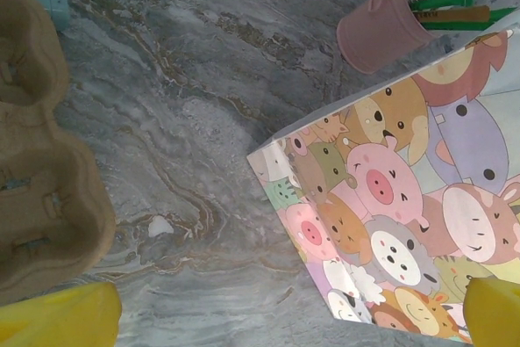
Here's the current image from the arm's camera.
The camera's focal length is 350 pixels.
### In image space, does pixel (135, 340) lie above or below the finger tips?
below

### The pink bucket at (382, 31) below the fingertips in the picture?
no

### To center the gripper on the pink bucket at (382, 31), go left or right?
right

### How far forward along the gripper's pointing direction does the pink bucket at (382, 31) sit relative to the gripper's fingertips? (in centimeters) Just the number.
40.2

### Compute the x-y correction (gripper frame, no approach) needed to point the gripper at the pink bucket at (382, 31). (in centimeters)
right: 11.9, then up: 4.3

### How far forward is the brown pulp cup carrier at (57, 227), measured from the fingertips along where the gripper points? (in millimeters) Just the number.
143

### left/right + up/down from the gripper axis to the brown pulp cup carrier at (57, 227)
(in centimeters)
left: 17.5, then down: 7.8

